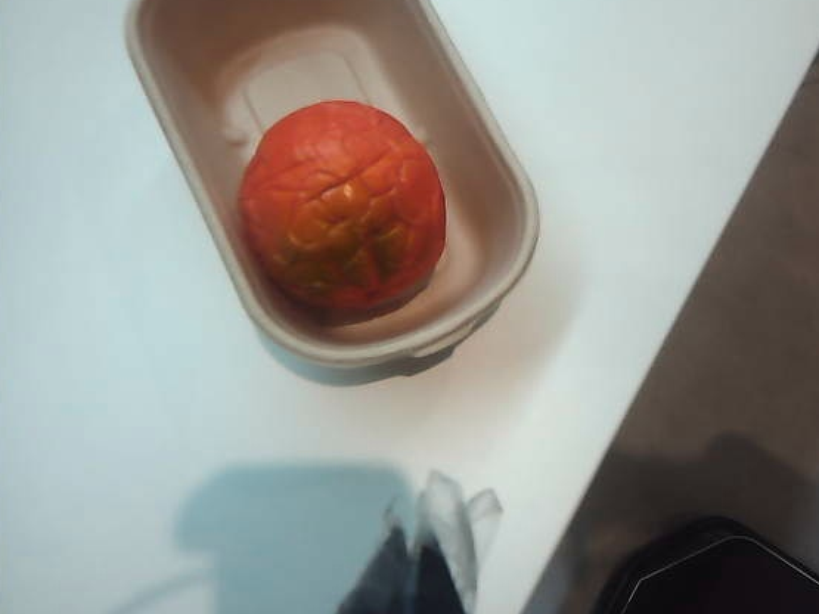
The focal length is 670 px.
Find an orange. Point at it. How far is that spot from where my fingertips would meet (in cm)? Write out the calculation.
Where the fingertips would meet: at (408, 555), depth ≈ 9.5 cm
Orange: at (341, 202), depth ≈ 21.5 cm
Forward = object depth - fingertip depth = 21.5 - 9.5 = 12.0 cm
Right of the fingertips ≈ -3.3 cm
Down from the fingertips ≈ -6.5 cm
Distance = sqrt(forward^2 + right^2 + down^2) = sqrt(12.0^2 + (-3.3)^2 + (-6.5)^2) = 14.0 cm
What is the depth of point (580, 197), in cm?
30.3
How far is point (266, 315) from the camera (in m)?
0.227
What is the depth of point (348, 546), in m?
0.256
